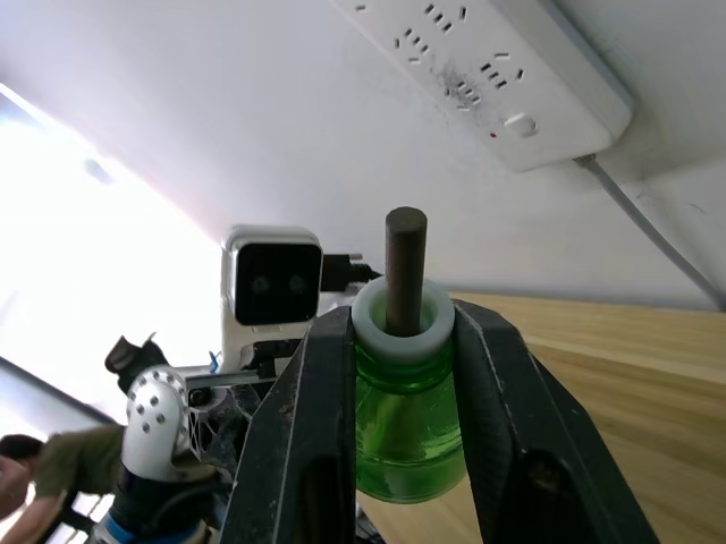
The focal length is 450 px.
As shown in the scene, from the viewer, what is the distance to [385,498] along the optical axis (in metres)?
0.109

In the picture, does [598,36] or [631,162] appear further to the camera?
[631,162]

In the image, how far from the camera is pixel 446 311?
91 mm

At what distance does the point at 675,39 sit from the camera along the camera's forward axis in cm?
20.3

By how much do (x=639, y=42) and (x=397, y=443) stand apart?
22.7 centimetres

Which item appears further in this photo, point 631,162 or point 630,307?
point 630,307

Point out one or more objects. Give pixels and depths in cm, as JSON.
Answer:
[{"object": "bare dark wick", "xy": [405, 261], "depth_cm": 7.9}]

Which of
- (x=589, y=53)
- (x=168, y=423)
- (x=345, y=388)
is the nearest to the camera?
(x=345, y=388)

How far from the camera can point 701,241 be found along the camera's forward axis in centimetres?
29.7

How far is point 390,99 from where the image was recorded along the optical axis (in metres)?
0.379

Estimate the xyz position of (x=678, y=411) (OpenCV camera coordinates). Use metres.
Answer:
(0.207, 0.090, 0.286)

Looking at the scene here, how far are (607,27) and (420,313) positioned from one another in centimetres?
20.7

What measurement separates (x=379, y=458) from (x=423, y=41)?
0.222 metres

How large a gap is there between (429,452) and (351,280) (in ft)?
0.471

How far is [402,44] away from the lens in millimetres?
254

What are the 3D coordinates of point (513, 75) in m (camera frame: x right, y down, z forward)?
(0.078, -0.103, 0.227)

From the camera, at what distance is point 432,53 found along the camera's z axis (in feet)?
0.809

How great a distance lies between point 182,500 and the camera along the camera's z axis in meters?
0.281
